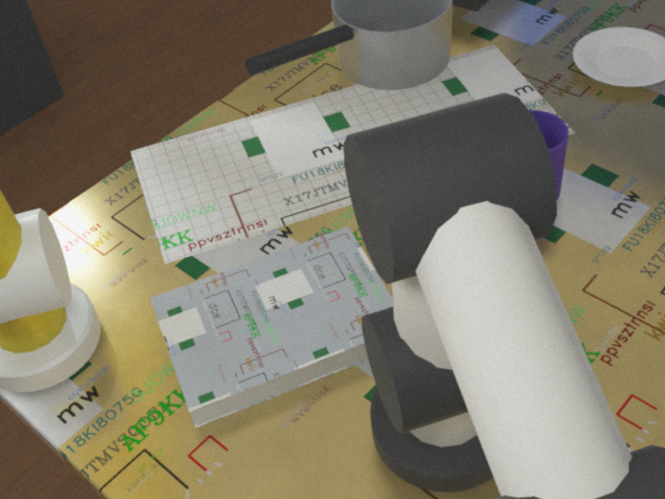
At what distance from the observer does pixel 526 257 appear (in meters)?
0.535

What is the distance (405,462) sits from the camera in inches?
30.17

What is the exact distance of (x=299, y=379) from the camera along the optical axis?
0.869m

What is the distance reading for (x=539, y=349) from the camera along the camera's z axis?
0.504 metres

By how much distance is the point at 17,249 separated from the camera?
2.667 feet

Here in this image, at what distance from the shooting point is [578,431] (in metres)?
0.485

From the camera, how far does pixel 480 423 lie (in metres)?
0.518

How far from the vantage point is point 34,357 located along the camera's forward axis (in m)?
0.889

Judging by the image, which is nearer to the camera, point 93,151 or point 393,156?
point 393,156

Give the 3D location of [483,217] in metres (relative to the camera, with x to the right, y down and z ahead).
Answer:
(0.096, -0.020, 0.539)

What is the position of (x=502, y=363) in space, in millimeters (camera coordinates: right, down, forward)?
(101, 68, 506)

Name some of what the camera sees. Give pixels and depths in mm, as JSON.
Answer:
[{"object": "pot", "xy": [381, 11], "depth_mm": 1295}, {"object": "book", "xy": [269, 324], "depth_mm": 896}, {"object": "plate", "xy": [626, 56], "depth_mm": 1200}]

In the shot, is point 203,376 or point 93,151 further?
point 93,151

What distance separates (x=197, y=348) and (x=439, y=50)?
566 millimetres

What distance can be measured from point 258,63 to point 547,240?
0.417 metres

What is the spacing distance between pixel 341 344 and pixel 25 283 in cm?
31.5

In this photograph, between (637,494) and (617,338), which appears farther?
(617,338)

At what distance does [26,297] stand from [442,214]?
0.470 metres
